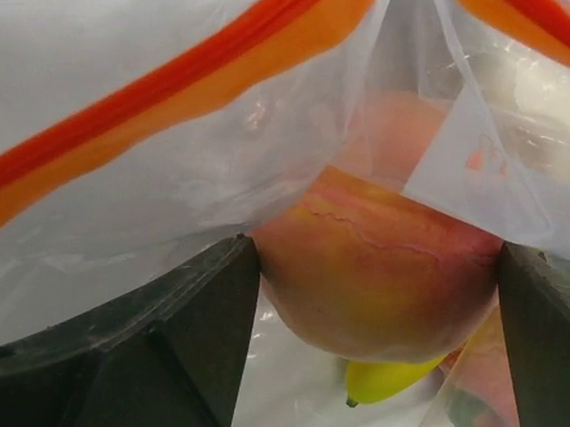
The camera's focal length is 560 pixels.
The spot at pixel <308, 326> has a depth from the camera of 14.0 cm.
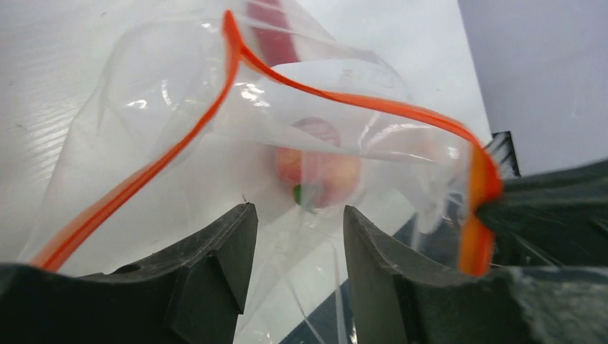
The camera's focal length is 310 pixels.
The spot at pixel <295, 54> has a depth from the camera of 30.4 cm.
